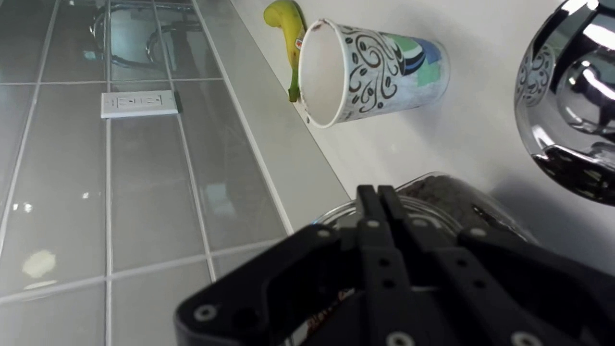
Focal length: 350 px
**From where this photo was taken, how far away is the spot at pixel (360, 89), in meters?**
0.271

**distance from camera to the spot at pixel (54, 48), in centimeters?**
70.1

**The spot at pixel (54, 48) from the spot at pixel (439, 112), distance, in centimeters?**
75.4

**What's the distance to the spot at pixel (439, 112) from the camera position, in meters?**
0.334

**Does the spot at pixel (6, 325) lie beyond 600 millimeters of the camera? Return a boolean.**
False

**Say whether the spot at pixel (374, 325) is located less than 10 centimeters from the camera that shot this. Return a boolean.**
True

